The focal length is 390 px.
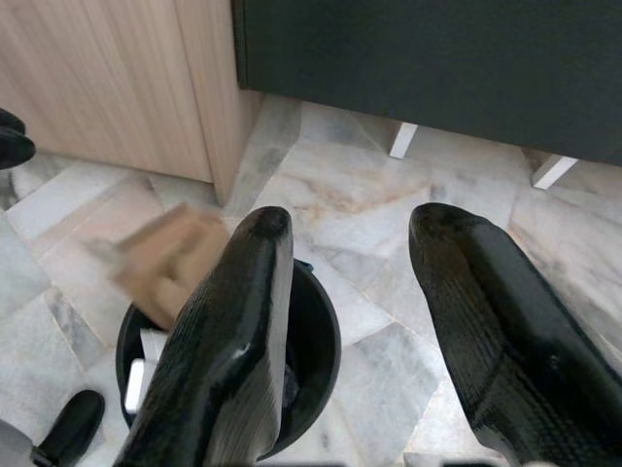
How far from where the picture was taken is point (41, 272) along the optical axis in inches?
31.17

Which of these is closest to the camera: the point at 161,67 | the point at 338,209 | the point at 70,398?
the point at 161,67

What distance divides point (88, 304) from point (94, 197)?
0.249 meters

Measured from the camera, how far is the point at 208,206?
889 millimetres

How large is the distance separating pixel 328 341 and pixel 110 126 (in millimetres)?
554

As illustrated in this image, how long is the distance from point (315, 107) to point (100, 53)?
1.903 feet

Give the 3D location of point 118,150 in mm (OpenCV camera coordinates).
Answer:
(-388, -155, 788)

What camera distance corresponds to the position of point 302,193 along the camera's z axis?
3.045 feet

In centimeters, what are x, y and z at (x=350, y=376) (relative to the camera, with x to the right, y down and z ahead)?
(7.3, 27.7, 73.1)

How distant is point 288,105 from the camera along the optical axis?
3.435ft

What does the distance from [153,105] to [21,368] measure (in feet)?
1.734

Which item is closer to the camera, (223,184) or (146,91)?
(146,91)

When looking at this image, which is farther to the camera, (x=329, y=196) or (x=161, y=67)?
(x=329, y=196)

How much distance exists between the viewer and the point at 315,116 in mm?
1036

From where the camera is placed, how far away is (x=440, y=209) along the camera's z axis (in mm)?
84

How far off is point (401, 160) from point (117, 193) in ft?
2.241

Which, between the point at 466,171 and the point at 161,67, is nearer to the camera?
the point at 161,67

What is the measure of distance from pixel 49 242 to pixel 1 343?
209 millimetres

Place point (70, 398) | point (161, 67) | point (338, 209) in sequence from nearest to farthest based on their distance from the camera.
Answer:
point (161, 67) → point (70, 398) → point (338, 209)

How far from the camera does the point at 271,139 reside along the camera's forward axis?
0.992 m

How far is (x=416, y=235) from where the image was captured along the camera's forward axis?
9.3 cm

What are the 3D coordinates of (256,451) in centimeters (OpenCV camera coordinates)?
(-1.0, 3.9, 6.8)

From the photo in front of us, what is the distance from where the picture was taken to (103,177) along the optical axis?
905 mm
